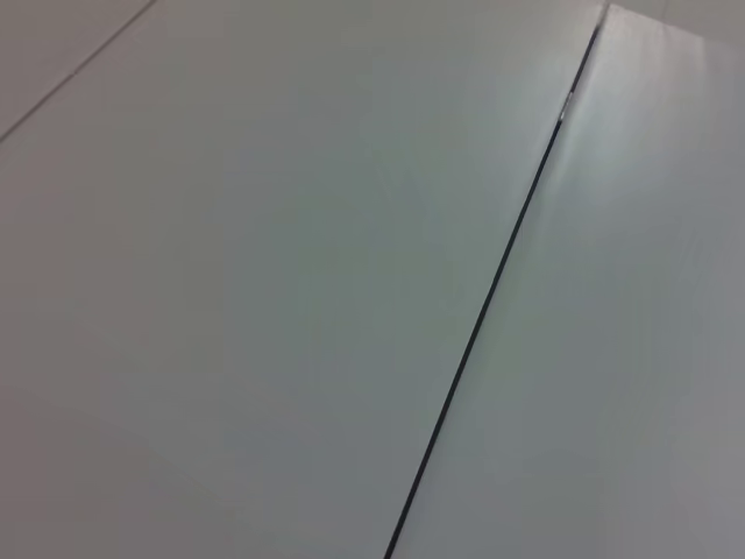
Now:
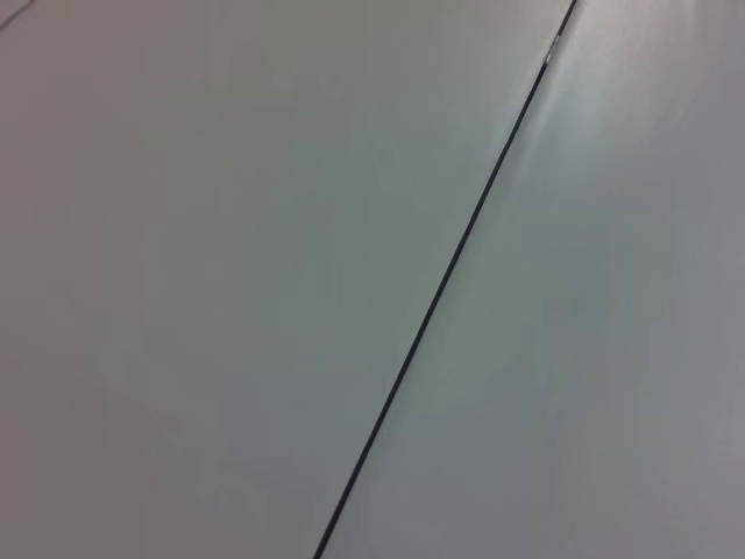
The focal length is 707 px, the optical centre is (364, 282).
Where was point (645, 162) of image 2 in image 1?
[665, 213]
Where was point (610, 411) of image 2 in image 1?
[647, 468]
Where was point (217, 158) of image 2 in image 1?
[244, 228]
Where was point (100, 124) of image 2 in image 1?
[132, 200]
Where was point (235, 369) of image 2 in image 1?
[268, 438]
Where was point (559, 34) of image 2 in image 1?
[572, 91]
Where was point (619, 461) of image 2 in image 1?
[659, 520]
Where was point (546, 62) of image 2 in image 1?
[560, 119]
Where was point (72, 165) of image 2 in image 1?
[106, 242]
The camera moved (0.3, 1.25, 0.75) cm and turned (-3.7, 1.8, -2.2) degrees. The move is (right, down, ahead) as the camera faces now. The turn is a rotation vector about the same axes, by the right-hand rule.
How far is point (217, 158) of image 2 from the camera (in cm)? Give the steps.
Same point in image 1: (244, 228)
Lens distortion: small
Corrected for the turn = (244, 228) rotated by (3.7, -1.8, 2.2) degrees = (223, 176)
Shift in y = 176 − 158 = 18 px
Pixels from centre = 176 − 282 = -106 px
Depth = (focal length × move down − pixels from centre × move ahead) / shift = (707 × 1.25 − (-106) × 0.75) / 18 = (883.75 − (-79.5)) / 18 = 963.25 / 18 = 53.5 cm
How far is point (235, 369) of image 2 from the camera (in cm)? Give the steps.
Same point in image 1: (268, 438)
Lens distortion: small
Corrected for the turn = (268, 438) rotated by (3.7, -1.8, 2.2) degrees = (242, 387)
Shift in y = 387 − 369 = 18 px
Pixels from centre = 387 − 282 = 105 px
Depth = (focal length × move down − pixels from centre × move ahead) / shift = (707 × 1.25 − 105 × 0.75) / 18 = (883.75 − 78.75) / 18 = 805 / 18 = 44.7 cm
